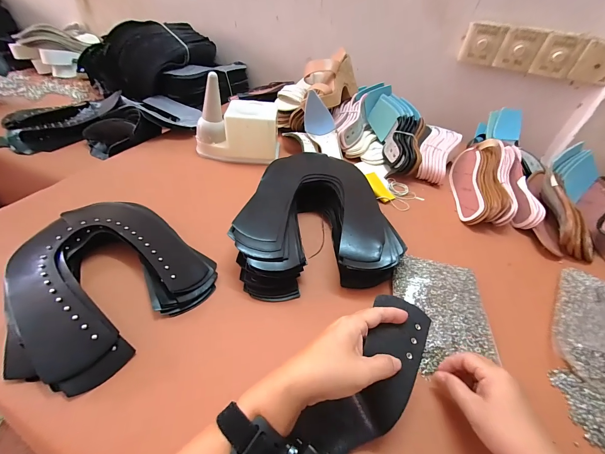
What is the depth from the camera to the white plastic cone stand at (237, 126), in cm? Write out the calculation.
Edge pixels: (215, 72), (216, 160)
Actual span across the line of sight ≈ 20.2 cm
Apparent span = √((216 - 215)² + (160 - 72)²) = 88 px
Focal length ≈ 280 px
Depth = focal length × actual span / apparent span = 280 × 20.2 / 88 = 64.3 cm
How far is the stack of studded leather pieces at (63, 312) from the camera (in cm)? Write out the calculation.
Edge pixels: (2, 377), (177, 234)
Actual span across the line of sight ≈ 32.8 cm
Apparent span = √((177 - 2)² + (377 - 234)²) = 226 px
Depth = focal length × actual span / apparent span = 280 × 32.8 / 226 = 40.6 cm
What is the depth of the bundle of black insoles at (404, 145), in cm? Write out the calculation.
Edge pixels: (404, 115), (405, 175)
Actual span across the line of sight ≈ 14.4 cm
Apparent span = √((405 - 404)² + (175 - 115)²) = 60 px
Depth = focal length × actual span / apparent span = 280 × 14.4 / 60 = 67.2 cm
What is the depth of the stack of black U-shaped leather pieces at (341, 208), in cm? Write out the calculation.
Edge pixels: (227, 234), (399, 235)
Actual span across the line of sight ≈ 31.1 cm
Apparent span = √((399 - 227)² + (235 - 234)²) = 172 px
Depth = focal length × actual span / apparent span = 280 × 31.1 / 172 = 50.6 cm
